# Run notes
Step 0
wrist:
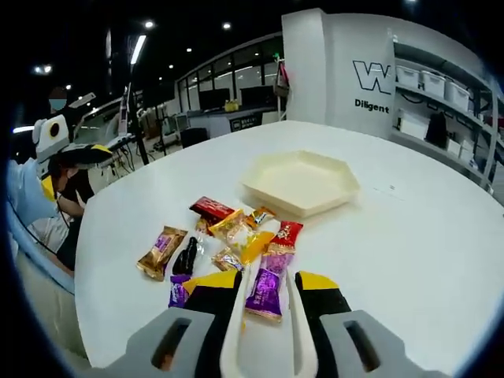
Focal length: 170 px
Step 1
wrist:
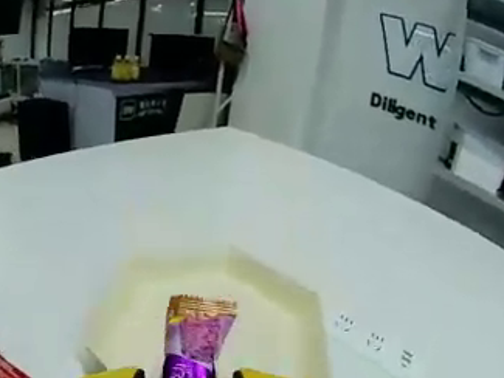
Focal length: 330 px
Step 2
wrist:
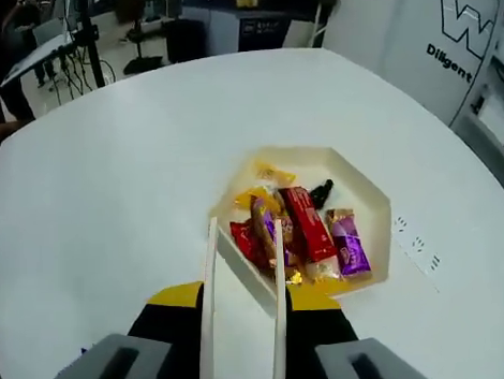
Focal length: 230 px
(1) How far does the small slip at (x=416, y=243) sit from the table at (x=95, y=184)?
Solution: The vector from the table at (x=95, y=184) to the small slip at (x=416, y=243) has a length of 46.1 centimetres.
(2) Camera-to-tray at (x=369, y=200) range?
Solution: By my estimate, the tray at (x=369, y=200) is 27.3 centimetres from the camera.
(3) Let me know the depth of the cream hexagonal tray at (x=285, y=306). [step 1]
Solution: The cream hexagonal tray at (x=285, y=306) is at a depth of 32.8 centimetres.
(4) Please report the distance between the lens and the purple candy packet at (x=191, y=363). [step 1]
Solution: The purple candy packet at (x=191, y=363) lies at roughly 11.0 centimetres from the camera.
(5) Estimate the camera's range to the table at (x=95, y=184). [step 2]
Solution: From the lens, the table at (x=95, y=184) is about 26.1 centimetres away.
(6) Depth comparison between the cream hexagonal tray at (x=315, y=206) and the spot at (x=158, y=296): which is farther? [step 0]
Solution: Checking the cream hexagonal tray at (x=315, y=206) against the spot at (x=158, y=296), the farther from the camera turns out to be the cream hexagonal tray at (x=315, y=206).
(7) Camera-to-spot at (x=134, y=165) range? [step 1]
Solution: Measured from the camera, the spot at (x=134, y=165) is 62.9 centimetres away.
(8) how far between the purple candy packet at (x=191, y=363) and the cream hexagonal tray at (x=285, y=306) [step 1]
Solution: The segment joining the purple candy packet at (x=191, y=363) and the cream hexagonal tray at (x=285, y=306) has a length of 23.2 centimetres.
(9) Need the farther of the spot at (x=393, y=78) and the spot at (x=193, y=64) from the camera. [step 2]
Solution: Comparing how far the spot at (x=393, y=78) and the spot at (x=193, y=64) are from the camera, the farther is the spot at (x=393, y=78).
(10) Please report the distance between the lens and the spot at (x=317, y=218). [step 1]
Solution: In camera coordinates, the spot at (x=317, y=218) has a depth of 57.0 centimetres.
